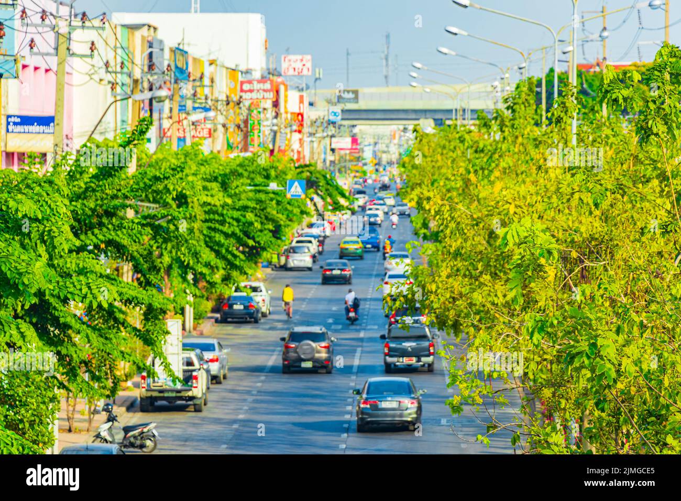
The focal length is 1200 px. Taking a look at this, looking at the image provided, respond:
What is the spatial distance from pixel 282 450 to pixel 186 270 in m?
6.53

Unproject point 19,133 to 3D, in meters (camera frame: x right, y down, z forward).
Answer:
(-10.53, -3.84, 39.25)

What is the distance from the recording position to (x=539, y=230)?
10602 mm

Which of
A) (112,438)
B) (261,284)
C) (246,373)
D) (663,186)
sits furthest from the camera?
(261,284)

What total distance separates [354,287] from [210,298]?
11.0m

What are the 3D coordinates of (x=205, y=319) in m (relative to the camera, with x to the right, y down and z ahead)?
(-5.86, 3.02, 51.97)

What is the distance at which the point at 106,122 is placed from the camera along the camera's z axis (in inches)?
2032

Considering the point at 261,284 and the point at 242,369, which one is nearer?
the point at 242,369

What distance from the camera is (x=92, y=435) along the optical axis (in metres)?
28.4

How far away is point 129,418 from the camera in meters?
31.1

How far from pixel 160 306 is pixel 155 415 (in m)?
10.4

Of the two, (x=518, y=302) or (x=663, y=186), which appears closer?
(x=518, y=302)

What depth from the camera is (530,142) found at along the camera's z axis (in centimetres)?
2478

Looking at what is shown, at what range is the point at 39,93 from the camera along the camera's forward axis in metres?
44.1

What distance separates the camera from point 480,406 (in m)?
32.6

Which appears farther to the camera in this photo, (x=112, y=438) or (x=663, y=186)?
(x=112, y=438)

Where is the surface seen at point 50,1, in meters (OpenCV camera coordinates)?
(-10.67, -9.13, 43.94)

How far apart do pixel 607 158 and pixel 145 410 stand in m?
16.6

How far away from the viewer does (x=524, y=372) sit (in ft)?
50.1

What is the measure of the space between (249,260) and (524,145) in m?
19.9

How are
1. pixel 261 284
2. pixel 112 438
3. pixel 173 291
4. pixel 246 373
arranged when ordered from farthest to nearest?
pixel 261 284 > pixel 246 373 > pixel 173 291 > pixel 112 438

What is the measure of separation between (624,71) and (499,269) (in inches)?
339

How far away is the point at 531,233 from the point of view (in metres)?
10.2
